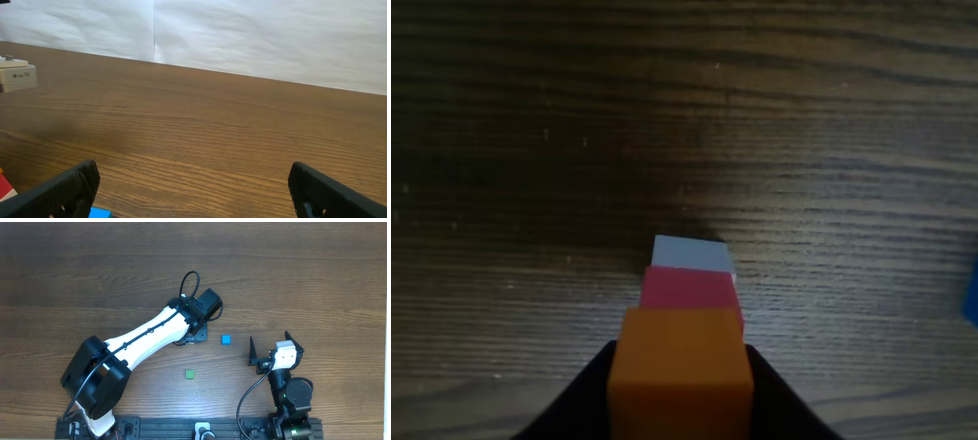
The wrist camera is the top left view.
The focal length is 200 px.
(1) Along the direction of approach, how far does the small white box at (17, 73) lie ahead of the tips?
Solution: Along the gripper's pointing direction, the small white box at (17, 73) lies ahead of the fingertips by 12 centimetres.
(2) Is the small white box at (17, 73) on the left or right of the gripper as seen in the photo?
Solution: The small white box at (17, 73) is positioned to the gripper's left.
